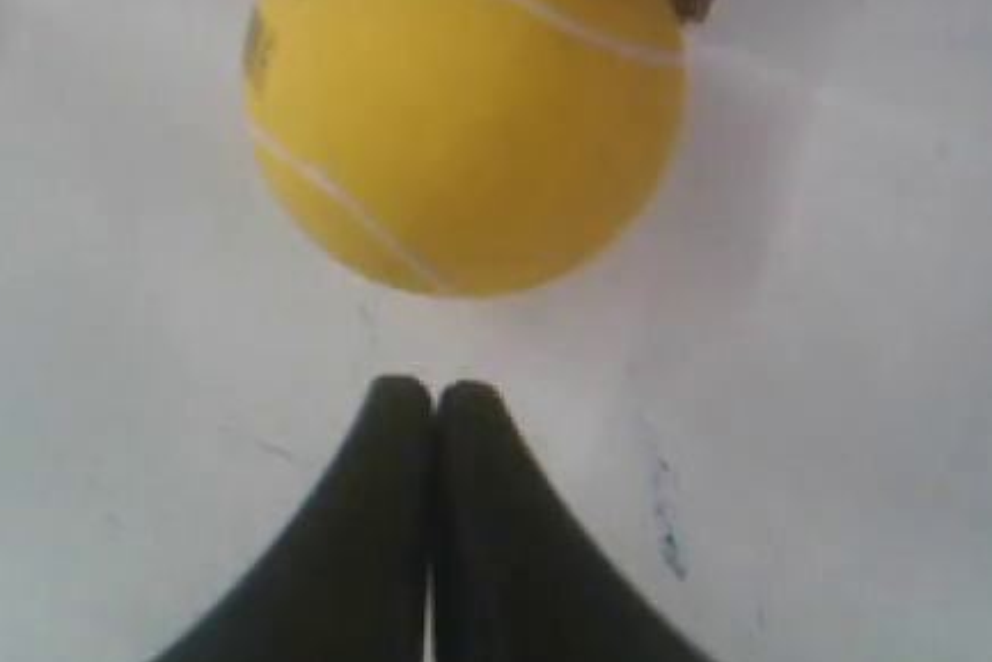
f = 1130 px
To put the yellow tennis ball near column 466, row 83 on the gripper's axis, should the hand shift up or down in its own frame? Up
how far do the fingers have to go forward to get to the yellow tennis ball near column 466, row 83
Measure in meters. 0.02 meters
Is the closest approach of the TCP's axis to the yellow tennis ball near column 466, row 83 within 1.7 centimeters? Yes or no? No
